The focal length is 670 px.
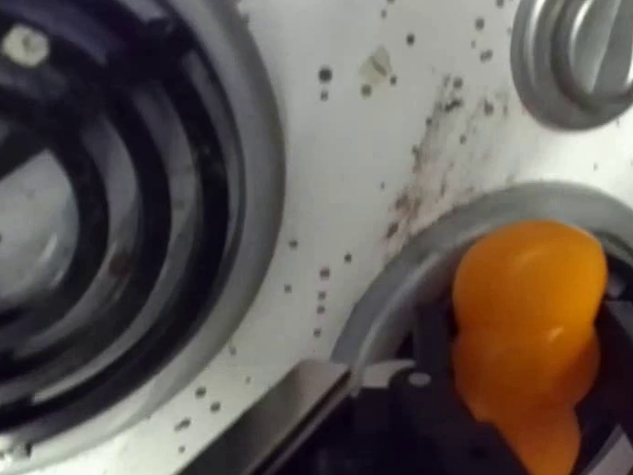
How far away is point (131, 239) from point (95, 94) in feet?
0.105

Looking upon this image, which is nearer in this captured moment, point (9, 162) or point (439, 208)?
point (9, 162)

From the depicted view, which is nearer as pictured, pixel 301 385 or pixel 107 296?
pixel 301 385

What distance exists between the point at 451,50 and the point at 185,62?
68 millimetres

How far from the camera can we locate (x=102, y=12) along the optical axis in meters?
0.131

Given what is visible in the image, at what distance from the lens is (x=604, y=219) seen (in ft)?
0.662

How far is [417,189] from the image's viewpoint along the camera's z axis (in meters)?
0.183

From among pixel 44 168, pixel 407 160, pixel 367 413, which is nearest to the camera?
pixel 367 413

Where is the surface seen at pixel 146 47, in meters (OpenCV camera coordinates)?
(-0.031, -0.036, 0.136)

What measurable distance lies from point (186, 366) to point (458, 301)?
0.068 meters

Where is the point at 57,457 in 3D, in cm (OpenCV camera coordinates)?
(-5.9, 5.1, 16.3)

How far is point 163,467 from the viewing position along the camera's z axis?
0.189 meters

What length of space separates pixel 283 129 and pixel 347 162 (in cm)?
1.9

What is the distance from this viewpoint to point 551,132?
0.626ft

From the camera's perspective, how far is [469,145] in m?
0.183

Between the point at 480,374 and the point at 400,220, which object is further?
the point at 400,220

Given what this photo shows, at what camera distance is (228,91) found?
14.6 cm

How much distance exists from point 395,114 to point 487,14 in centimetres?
3.4

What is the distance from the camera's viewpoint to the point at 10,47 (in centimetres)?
12.5

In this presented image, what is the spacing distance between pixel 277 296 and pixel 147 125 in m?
0.060

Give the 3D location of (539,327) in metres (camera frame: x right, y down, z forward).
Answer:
(0.051, 0.021, 0.149)

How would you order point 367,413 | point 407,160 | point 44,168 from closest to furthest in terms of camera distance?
point 367,413
point 44,168
point 407,160

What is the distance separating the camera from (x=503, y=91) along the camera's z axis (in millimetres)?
179
